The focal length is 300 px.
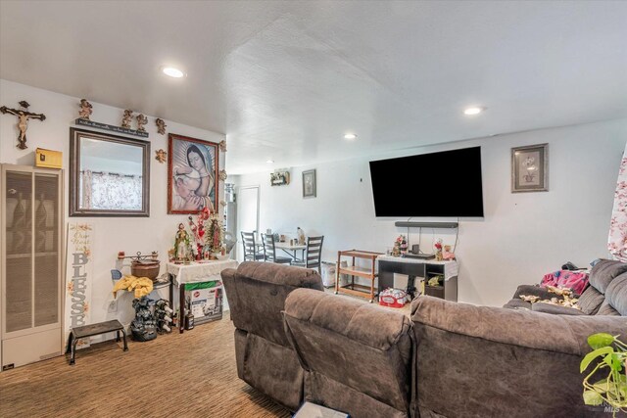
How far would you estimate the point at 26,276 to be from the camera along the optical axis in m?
2.49

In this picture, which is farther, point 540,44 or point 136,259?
point 136,259

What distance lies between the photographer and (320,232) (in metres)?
6.04

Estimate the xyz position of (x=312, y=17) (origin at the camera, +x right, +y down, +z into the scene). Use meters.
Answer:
(-0.01, -1.01, 1.59)

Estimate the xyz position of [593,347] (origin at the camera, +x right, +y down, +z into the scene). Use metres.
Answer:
(0.80, 0.40, 0.86)

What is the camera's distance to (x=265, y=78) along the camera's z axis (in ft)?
7.71

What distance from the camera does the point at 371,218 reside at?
17.3 ft

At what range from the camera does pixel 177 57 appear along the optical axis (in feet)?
6.69

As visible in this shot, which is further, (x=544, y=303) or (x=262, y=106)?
(x=262, y=106)

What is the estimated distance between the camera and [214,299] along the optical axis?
366 centimetres

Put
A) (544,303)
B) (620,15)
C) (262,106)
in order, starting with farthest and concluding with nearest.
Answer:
(262,106)
(544,303)
(620,15)

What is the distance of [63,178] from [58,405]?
181 cm

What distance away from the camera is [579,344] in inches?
38.7

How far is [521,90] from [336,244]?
12.8ft

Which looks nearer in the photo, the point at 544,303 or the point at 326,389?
the point at 326,389

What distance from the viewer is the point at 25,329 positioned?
2.50 m

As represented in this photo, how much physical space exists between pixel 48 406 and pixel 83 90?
2.46 meters

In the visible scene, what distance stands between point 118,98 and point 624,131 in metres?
5.09

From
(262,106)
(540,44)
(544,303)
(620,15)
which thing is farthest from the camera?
(262,106)

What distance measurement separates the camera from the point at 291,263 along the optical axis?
5555 mm

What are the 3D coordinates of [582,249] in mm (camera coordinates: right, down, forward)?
(3013, 450, 3379)

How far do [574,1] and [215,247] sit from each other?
3.76 m

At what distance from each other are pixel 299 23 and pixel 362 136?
2.51m
